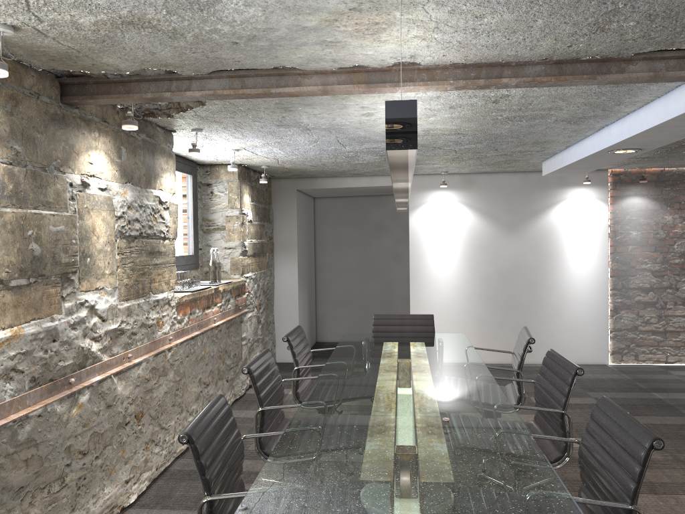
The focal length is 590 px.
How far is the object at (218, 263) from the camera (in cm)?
502.3
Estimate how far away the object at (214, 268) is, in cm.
493.1
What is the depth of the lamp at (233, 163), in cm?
469.3
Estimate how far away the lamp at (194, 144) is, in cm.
382.7
